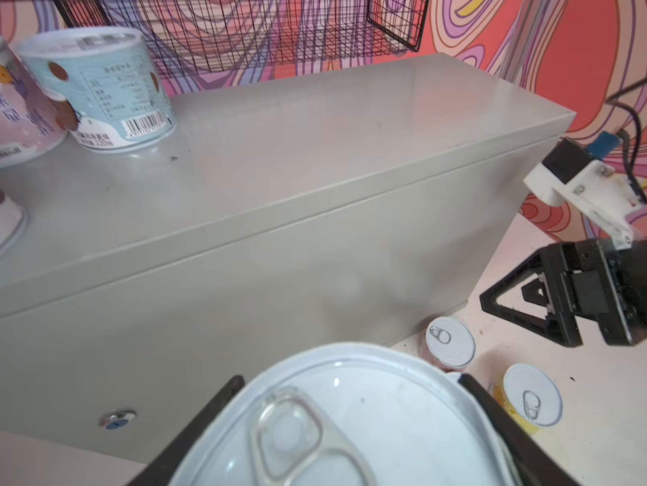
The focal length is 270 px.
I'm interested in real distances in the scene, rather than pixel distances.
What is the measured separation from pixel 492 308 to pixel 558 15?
0.66m

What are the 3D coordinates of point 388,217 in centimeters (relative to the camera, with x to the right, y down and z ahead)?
(5.9, -2.1, 23.3)

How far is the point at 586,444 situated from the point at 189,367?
52.8 centimetres

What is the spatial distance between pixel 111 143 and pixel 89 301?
0.383 ft

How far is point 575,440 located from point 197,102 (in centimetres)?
63.3

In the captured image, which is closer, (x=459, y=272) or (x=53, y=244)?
(x=53, y=244)

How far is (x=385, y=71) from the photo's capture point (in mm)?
332

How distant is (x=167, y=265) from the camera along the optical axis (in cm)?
18.0

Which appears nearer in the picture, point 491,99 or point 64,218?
point 64,218

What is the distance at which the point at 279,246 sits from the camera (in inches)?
8.12

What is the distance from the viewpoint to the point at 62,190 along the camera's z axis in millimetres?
201

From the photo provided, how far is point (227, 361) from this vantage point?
0.940 feet

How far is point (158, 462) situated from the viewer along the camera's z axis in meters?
0.07

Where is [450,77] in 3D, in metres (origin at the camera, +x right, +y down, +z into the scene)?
(0.155, -0.188, 0.312)

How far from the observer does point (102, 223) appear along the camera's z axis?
0.18 metres

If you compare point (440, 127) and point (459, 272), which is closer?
point (440, 127)

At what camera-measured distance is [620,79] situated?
1.457ft
